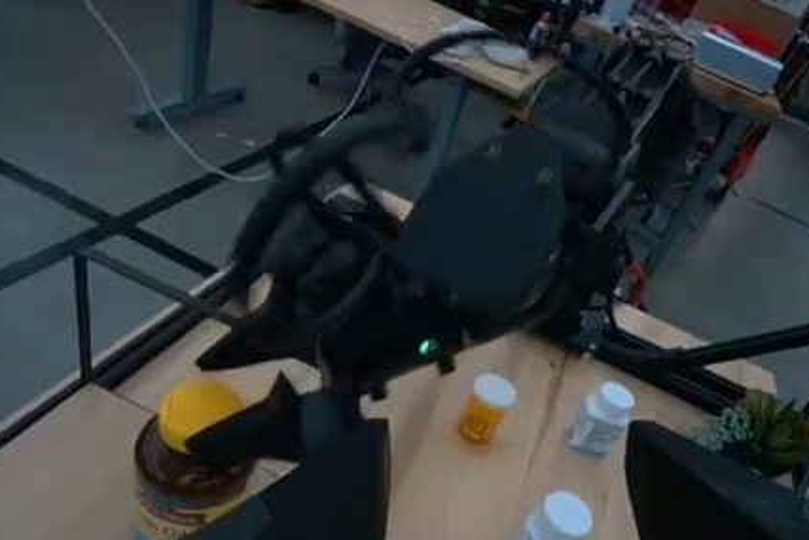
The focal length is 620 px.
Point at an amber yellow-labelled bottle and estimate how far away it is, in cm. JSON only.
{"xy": [186, 493], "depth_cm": 36.0}
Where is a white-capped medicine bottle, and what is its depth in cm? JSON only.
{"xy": [557, 527], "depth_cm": 49.5}
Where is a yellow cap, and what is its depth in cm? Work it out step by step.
Pixel: (199, 404)
Edges: (161, 434), (225, 385)
Span in the image = sqrt((225 - 161)^2 + (434 - 385)^2) = 81 px
Real span ≈ 4.6 cm
Depth = focal length * real span / span in the image = 620 * 4.6 / 81 = 35.2 cm
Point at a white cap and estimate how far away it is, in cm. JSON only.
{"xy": [493, 389], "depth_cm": 63.8}
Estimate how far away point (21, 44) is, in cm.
277.1
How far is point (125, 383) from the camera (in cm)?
57.4
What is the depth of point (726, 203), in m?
4.166
